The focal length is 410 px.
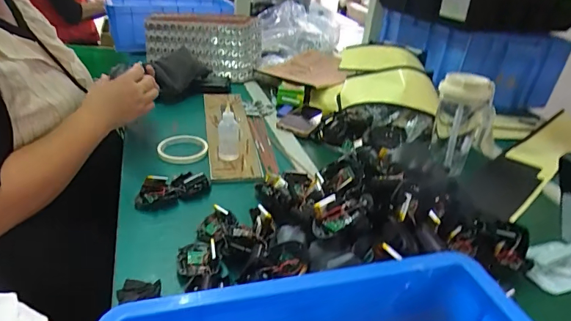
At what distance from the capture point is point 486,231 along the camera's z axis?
1.924 feet

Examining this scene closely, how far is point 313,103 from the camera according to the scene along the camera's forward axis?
1101mm

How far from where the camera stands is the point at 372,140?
861 mm

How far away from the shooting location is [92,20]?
1.617m

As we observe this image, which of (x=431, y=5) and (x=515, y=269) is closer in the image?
(x=515, y=269)

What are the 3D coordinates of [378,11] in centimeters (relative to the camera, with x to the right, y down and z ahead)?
(33.0, -53.1, 147.0)

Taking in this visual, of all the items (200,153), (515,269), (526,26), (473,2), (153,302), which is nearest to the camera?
(153,302)

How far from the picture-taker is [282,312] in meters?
0.403

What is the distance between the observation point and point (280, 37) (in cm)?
161.1

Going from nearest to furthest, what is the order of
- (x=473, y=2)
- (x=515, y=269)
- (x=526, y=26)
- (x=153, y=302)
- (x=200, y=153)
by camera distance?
1. (x=153, y=302)
2. (x=515, y=269)
3. (x=200, y=153)
4. (x=473, y=2)
5. (x=526, y=26)

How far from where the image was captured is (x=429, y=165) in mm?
538

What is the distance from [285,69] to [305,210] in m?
0.840

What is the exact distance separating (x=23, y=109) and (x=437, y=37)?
1.063 metres

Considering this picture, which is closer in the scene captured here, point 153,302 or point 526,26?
point 153,302

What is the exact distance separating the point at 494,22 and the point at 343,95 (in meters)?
0.442

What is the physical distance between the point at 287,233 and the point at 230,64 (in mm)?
728

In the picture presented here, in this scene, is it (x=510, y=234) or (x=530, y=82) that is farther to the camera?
(x=530, y=82)

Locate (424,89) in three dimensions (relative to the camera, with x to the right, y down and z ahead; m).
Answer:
(0.342, -0.176, 1.017)

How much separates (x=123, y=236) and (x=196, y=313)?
0.821ft

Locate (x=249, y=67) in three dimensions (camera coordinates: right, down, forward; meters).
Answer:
(-0.101, -0.263, 1.170)

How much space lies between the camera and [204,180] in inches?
26.01

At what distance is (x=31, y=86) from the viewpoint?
603 mm

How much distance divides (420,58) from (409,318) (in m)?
0.799
